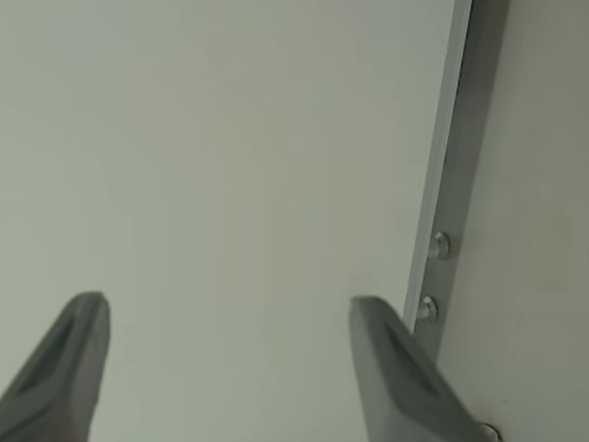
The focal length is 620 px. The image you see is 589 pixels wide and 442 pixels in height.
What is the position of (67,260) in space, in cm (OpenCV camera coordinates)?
(-26.2, 4.6, 68.0)

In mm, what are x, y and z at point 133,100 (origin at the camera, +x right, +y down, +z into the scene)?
(-169, -127, 636)

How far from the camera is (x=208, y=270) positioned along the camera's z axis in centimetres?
74.3

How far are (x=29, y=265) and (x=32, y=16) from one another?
0.890 ft

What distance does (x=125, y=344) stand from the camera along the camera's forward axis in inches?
29.35

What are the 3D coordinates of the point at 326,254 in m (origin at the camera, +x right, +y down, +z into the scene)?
(0.039, 0.044, 0.782)

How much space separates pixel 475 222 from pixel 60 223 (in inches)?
20.62

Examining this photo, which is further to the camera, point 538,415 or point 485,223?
point 485,223

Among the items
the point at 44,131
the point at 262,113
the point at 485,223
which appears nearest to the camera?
the point at 44,131

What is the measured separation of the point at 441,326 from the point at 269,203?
0.36 m

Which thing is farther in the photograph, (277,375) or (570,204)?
(277,375)

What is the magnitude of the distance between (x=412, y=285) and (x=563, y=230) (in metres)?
0.22

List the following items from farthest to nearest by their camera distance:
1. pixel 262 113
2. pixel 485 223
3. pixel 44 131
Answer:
pixel 485 223 → pixel 262 113 → pixel 44 131

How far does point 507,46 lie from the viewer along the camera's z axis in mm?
752

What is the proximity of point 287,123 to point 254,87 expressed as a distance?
56 millimetres

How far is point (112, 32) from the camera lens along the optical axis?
605 millimetres

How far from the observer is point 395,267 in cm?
82.3

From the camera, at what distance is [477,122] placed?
811 mm

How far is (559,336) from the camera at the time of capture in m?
0.69

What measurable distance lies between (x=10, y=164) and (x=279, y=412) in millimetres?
502

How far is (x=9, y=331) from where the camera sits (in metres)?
0.69

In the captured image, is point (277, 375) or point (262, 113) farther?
point (277, 375)

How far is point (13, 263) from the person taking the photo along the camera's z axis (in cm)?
65.9
